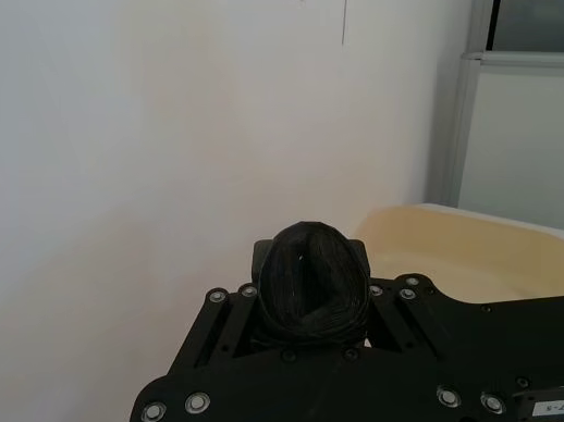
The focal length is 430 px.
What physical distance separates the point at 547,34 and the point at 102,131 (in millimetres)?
1222

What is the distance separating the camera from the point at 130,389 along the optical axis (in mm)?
238

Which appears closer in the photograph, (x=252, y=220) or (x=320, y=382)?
(x=320, y=382)

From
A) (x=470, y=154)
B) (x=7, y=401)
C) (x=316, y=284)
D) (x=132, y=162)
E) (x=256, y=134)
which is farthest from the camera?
(x=470, y=154)

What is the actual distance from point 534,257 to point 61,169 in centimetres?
55.0

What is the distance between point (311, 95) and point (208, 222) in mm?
180

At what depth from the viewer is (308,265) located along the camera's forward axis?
0.487 ft

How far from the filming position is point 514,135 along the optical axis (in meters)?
0.888

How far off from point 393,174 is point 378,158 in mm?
121

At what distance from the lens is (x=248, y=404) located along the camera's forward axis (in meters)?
0.108

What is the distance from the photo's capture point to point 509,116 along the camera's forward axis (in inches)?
34.74

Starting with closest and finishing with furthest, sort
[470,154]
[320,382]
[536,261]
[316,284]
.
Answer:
[320,382] → [316,284] → [536,261] → [470,154]

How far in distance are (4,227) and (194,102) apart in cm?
12.5

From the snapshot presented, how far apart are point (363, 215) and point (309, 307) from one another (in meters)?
0.452

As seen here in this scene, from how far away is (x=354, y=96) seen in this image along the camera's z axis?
1.599ft

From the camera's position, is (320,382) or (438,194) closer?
(320,382)

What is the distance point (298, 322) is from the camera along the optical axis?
137 millimetres

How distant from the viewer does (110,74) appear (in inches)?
7.79

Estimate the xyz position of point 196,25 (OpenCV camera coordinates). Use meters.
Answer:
(-0.048, -0.105, 0.245)

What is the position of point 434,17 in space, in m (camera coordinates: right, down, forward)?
(0.276, -0.348, 0.764)

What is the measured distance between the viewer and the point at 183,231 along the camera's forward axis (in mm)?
260

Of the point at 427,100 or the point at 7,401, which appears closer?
the point at 7,401

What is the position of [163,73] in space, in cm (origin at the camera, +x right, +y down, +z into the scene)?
(-6.2, -7.2, 22.8)
